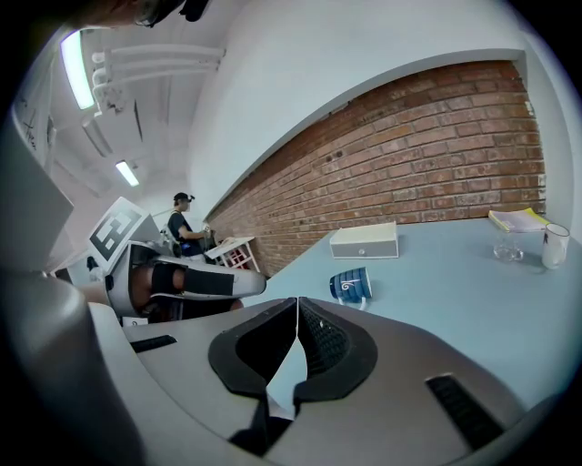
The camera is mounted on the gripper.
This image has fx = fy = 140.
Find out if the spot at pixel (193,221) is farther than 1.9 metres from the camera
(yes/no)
Yes.
